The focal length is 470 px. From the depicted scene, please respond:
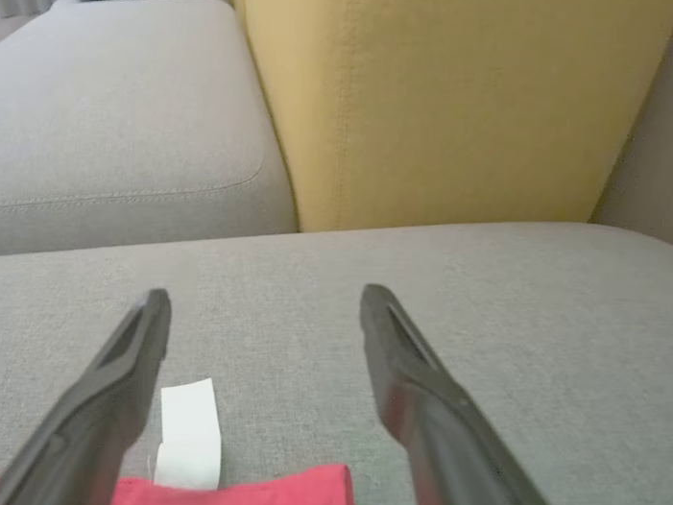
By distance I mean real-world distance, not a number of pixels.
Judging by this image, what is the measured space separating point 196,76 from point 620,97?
54.1 cm

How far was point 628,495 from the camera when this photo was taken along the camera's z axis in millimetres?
210

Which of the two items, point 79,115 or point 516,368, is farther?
point 79,115

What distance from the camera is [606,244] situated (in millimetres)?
397

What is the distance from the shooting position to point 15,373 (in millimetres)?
220

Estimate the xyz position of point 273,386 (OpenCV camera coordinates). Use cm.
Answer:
(-3.1, 6.7, 23.1)

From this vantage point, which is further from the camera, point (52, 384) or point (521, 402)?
point (521, 402)

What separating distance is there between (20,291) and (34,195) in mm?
215

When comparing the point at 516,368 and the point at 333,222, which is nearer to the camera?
the point at 516,368

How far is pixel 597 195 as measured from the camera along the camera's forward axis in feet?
1.742

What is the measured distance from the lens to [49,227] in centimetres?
44.8

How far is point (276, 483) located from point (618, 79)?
17.38 inches

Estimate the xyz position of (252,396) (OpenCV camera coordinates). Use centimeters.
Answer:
(-4.1, 7.0, 22.5)

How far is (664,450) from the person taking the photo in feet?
0.757

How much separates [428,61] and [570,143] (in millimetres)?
169

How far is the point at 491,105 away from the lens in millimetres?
430

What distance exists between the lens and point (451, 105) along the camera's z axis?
423mm
